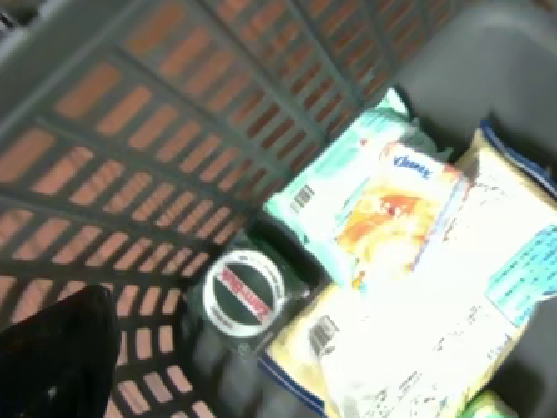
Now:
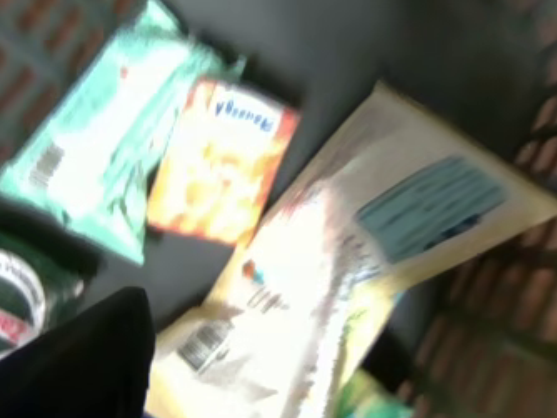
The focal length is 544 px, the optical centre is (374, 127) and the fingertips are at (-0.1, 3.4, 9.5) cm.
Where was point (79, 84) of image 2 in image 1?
[331, 144]
